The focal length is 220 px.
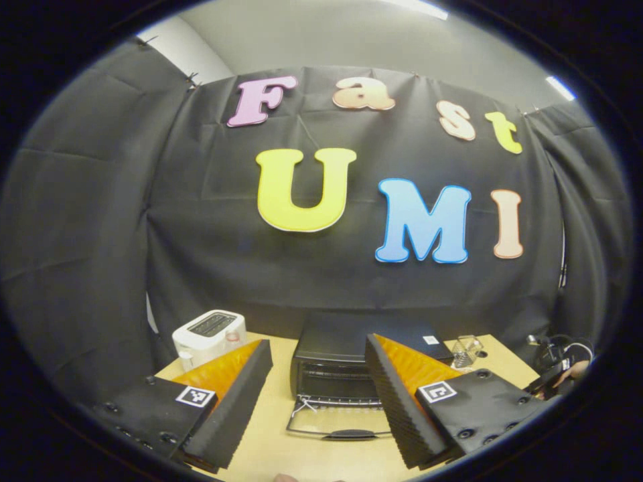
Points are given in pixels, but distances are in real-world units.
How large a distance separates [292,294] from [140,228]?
2.243 ft

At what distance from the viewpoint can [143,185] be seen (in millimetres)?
622

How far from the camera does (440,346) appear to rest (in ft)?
1.23

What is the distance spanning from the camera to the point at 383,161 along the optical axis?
68.9cm

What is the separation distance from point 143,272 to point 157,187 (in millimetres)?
411

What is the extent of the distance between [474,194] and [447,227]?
20.9cm

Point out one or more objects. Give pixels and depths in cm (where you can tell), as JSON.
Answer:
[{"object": "black electric oven", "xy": [338, 361], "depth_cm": 34.9}, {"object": "white toaster", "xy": [209, 335], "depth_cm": 43.4}, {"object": "wire holder", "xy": [467, 348]}, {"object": "tabletop", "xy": [278, 435]}]

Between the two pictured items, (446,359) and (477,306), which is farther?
(477,306)

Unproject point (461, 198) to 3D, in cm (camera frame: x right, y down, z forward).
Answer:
(52.1, -18.0, 65.7)

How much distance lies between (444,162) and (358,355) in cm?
77.8

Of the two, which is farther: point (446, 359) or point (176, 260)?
point (176, 260)

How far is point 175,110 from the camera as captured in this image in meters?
0.69

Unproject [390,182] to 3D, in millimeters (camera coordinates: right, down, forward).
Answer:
(235, -227, 680)

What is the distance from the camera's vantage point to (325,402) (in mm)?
366

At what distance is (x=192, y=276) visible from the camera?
2.395 feet

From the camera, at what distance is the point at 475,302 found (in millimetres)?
658

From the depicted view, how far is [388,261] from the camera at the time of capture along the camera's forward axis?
0.69 meters
